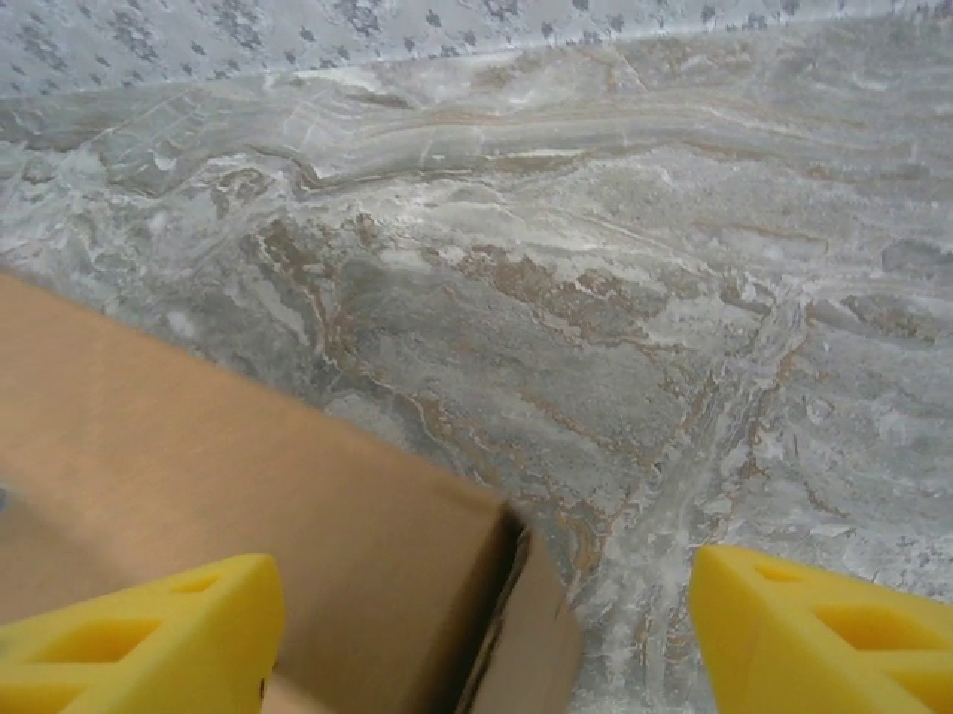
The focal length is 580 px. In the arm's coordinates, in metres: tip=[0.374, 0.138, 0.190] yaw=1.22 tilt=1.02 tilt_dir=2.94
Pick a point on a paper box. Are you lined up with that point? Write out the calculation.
Paper box: pixel (224, 461)
Where the gripper would land if it went straight down: (501, 590)
Gap right in the image ≈ -0.057 m
Gap up in the image ≈ 0.028 m
Image right, in the arm's axes = (cos(yaw), sin(yaw)) = (cos(1.22), sin(1.22)) = (0.344, 0.939)
Image up, in the arm's axes = (-sin(yaw), cos(yaw)) = (-0.939, 0.344)
Move = gap right × image right + gap up × image up = -0.057 × (0.344, 0.939) + 0.028 × (-0.939, 0.344) = (-0.046, -0.044) m
Goal = tip + move = (0.374, 0.138) + (-0.046, -0.044) = (0.328, 0.094) m
Distance to move = √((-0.046)² + (-0.044)²) = 0.064 m
Lined up (within 0.02 m)? 0.064 ≥ 0.02, so no
